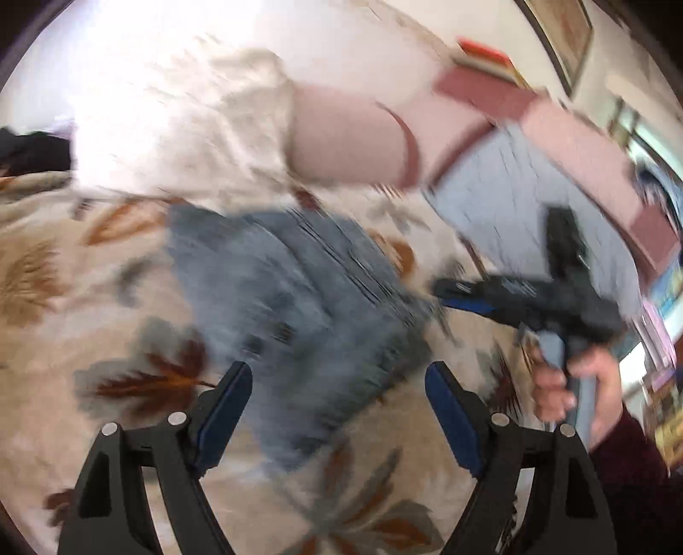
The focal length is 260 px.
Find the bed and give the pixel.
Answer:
(86, 427)

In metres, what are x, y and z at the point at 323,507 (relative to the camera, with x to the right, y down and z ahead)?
(-0.009, 0.148, 0.138)

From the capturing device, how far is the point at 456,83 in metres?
0.63

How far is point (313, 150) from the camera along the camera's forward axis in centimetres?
48.3

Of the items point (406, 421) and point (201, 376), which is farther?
point (406, 421)

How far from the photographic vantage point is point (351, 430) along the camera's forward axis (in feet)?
0.63

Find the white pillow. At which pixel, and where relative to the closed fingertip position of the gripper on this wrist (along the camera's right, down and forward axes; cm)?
[179, 128], offset (-22.0, -26.6, 13.4)

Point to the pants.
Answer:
[299,308]

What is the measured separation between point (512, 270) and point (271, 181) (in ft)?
1.89

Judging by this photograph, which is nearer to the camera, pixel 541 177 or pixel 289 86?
pixel 289 86

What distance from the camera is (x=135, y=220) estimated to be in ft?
0.86

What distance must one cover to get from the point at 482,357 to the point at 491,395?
58mm

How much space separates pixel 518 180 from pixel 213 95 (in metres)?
0.69

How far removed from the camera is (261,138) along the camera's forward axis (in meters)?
0.36

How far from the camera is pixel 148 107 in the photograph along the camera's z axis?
0.750ft

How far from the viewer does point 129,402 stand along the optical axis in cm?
13.7

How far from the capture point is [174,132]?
0.863 feet

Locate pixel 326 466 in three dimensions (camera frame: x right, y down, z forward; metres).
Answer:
(-0.008, 0.127, 0.163)

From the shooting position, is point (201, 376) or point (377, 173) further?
point (377, 173)

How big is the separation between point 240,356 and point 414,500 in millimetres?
181
